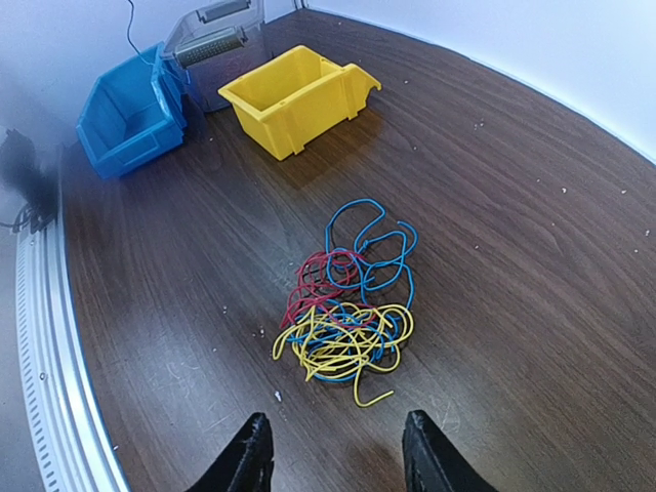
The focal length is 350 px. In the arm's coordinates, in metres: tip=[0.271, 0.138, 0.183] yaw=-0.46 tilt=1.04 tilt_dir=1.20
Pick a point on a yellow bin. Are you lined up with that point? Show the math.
Yellow bin: at (299, 94)
Going straight down, the gripper lands at: (374, 447)
Gap right in the image ≈ -0.052 m
Gap up in the image ≈ 0.341 m
Image right, in the arm's axes = (cos(yaw), sin(yaw)) = (cos(-0.46), sin(-0.46)) = (0.896, -0.444)
Image up, in the arm's axes = (-sin(yaw), cos(yaw)) = (0.444, 0.896)
Move = gap right * image right + gap up * image up = -0.052 * (0.896, -0.444) + 0.341 * (0.444, 0.896) = (0.105, 0.329) m
Target = tip + move = (0.271, 0.138) + (0.105, 0.329) = (0.376, 0.467) m
Length of the move = sqrt(0.105^2 + 0.329^2) = 0.345 m
Lined up (within 0.02 m)? 0.345 >= 0.02, so no
